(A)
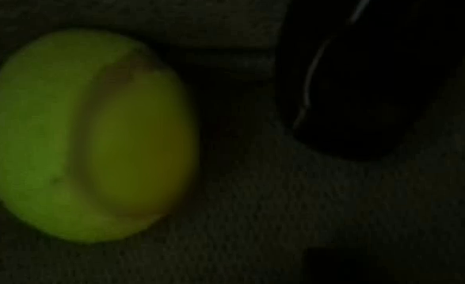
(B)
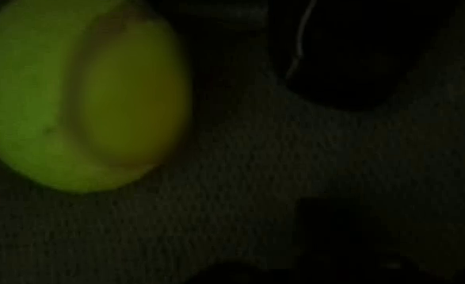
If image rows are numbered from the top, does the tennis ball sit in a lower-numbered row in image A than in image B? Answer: no
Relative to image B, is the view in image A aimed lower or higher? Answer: higher
